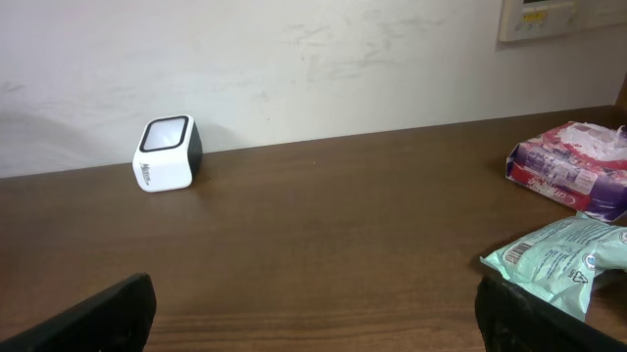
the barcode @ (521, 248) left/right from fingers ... 18.3 centimetres right
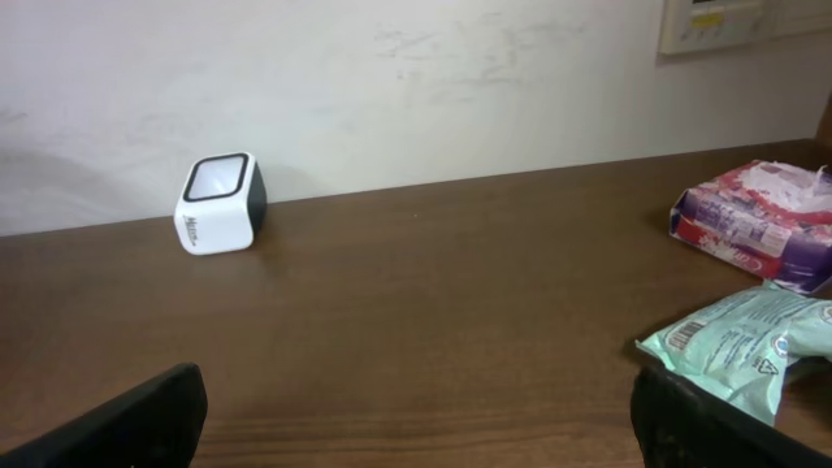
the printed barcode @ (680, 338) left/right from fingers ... 17.4 centimetres right
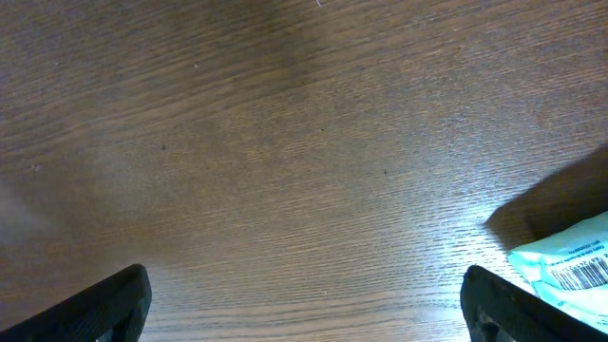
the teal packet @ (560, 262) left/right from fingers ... 13.4 centimetres right
